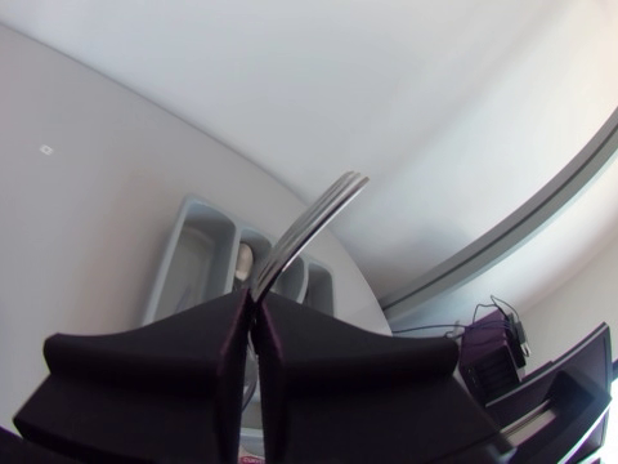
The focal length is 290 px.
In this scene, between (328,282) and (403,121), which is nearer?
(328,282)

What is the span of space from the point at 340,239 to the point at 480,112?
528 mm

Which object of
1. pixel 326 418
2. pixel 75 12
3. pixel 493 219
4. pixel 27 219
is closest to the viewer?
pixel 326 418

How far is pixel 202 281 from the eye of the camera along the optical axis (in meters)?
0.384

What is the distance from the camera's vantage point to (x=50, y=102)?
1.038ft

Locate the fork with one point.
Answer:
(305,231)

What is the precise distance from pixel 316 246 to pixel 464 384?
802 millimetres

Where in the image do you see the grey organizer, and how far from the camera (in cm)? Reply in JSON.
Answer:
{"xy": [193, 251], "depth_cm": 40.0}

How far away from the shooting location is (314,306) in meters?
0.496

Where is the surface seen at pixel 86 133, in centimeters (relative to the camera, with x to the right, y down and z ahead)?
(-35.2, -15.9, 35.2)

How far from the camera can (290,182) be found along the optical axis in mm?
705

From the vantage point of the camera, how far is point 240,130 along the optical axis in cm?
59.7

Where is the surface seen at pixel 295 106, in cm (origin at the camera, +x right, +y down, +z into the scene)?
(-2.1, -25.8, 56.7)

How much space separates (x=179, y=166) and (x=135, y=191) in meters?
0.113

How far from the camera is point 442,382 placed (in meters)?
0.044

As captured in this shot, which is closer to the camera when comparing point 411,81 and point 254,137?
point 411,81

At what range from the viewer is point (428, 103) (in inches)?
22.33

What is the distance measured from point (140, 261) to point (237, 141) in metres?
0.377

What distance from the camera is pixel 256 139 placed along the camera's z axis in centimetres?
61.6
